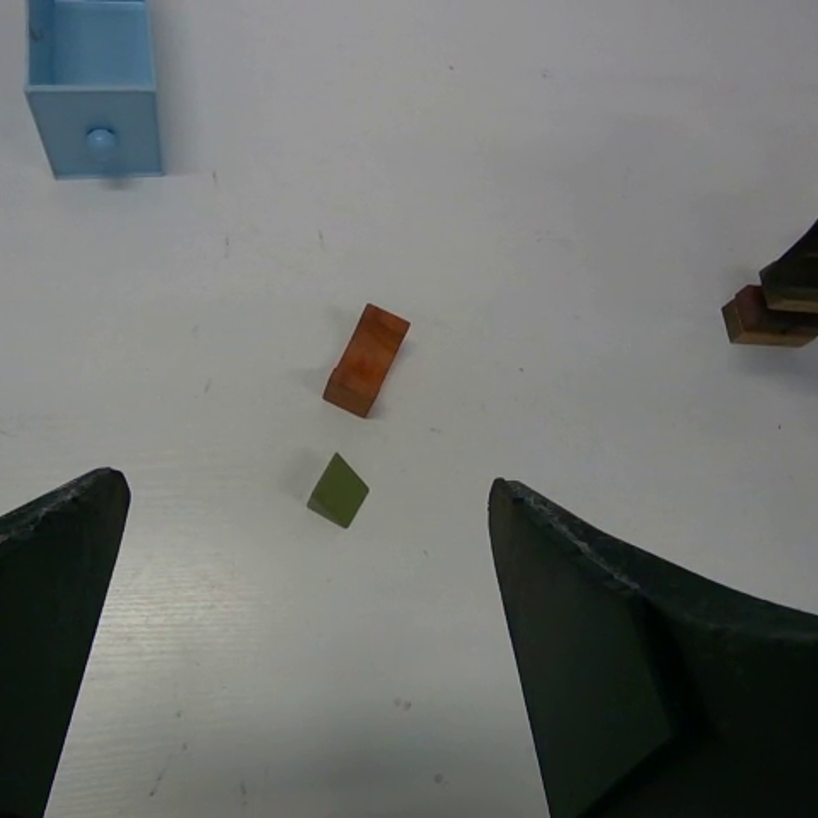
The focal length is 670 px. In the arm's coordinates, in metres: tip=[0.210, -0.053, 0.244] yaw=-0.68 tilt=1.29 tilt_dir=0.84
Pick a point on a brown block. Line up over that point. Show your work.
Brown block: at (358, 375)
Where the gripper would land: (248, 614)
Gap right in the image ~ 0.059 m
Gap up in the image ~ 0.139 m
Image right, in the arm's axes = (cos(yaw), sin(yaw)) = (cos(-0.68), sin(-0.68)) = (0.778, -0.629)
Image up, in the arm's axes = (-sin(yaw), cos(yaw)) = (0.629, 0.778)
Move = gap right * image right + gap up * image up = 0.059 * (0.778, -0.629) + 0.139 * (0.629, 0.778) = (0.133, 0.071) m
Target = tip + move = (0.210, -0.053) + (0.133, 0.071) = (0.343, 0.018) m
Distance to move = sqrt(0.133**2 + 0.071**2) = 0.151 m
Lined up already (within 0.02 m)? 0.151 >= 0.02, so no
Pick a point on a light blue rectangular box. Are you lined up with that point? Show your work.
Light blue rectangular box: at (89, 89)
Where the gripper would land: (248, 614)
Gap right in the image ~ -0.110 m
Gap up in the image ~ 0.278 m
Image right, in the arm's axes = (cos(yaw), sin(yaw)) = (cos(-0.68), sin(-0.68)) = (0.778, -0.629)
Image up, in the arm's axes = (-sin(yaw), cos(yaw)) = (0.629, 0.778)
Move = gap right * image right + gap up * image up = -0.110 * (0.778, -0.629) + 0.278 * (0.629, 0.778) = (0.089, 0.285) m
Target = tip + move = (0.210, -0.053) + (0.089, 0.285) = (0.299, 0.232) m
Distance to move = sqrt(0.089**2 + 0.285**2) = 0.299 m
Lined up (within 0.02 m)? 0.299 >= 0.02, so no
